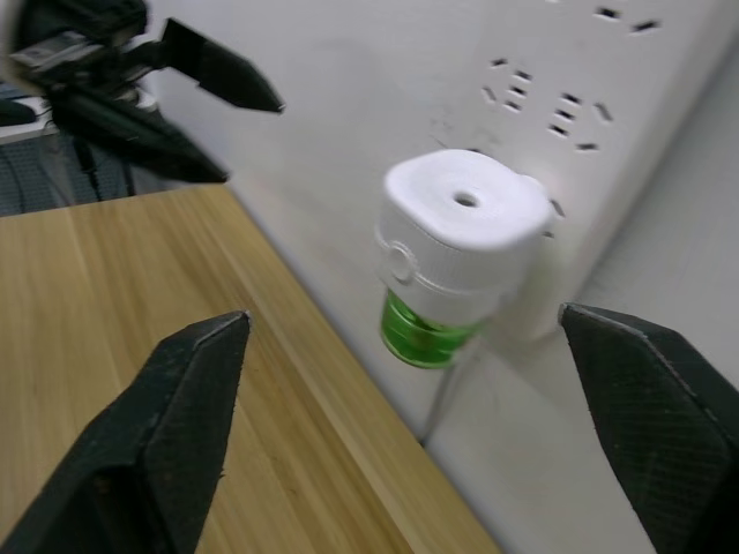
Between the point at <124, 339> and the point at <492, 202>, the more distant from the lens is the point at <124, 339>.
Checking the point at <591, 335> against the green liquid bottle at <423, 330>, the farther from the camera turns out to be the green liquid bottle at <423, 330>.
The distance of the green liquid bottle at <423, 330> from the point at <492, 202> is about 0.055 m.
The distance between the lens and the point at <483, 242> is 0.144 m.
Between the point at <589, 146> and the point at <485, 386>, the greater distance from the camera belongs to the point at <485, 386>.
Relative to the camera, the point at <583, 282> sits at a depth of 0.181 m.
